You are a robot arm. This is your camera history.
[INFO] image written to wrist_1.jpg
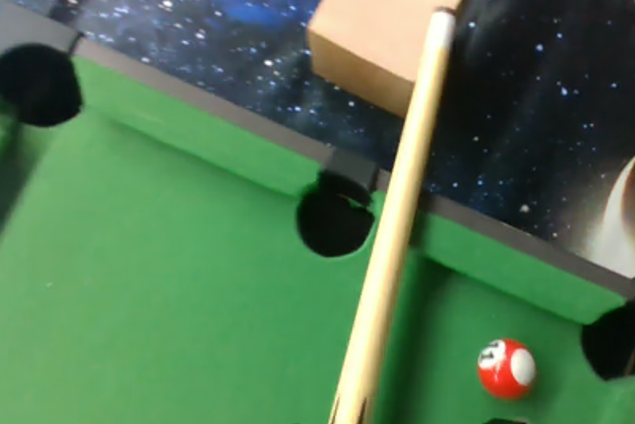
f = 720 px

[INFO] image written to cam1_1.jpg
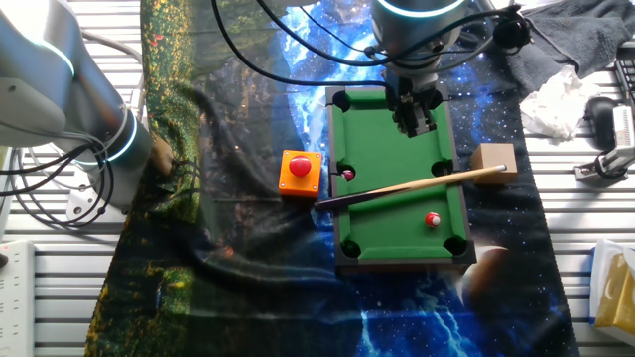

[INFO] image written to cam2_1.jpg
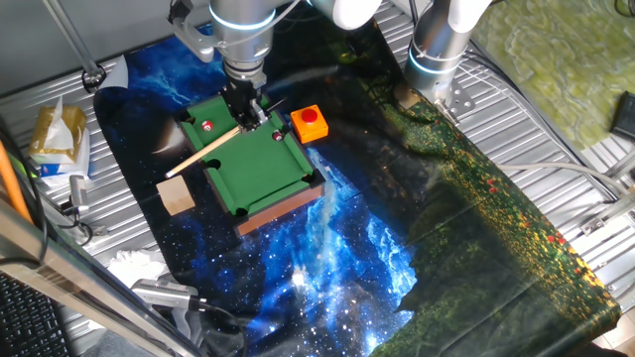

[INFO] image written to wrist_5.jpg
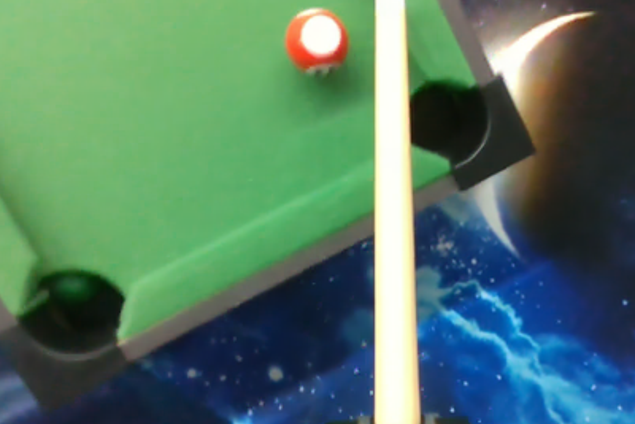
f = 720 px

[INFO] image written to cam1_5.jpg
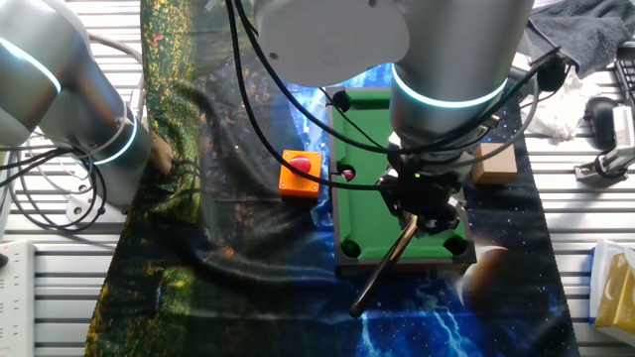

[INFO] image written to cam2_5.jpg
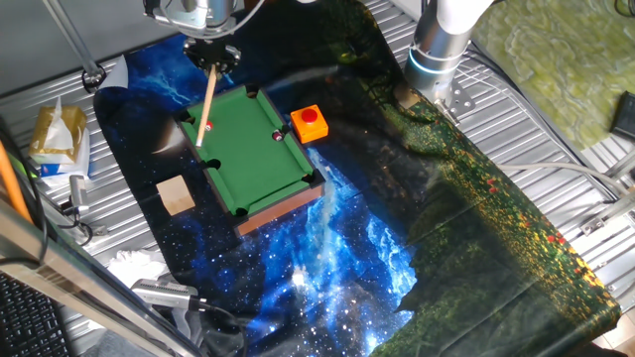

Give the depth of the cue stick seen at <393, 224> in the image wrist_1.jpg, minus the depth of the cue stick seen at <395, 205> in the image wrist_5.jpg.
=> 116 millimetres
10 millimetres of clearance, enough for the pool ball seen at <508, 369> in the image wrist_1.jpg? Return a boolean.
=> False
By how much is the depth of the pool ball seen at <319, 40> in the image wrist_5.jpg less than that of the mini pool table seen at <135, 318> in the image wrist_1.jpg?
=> 44 millimetres
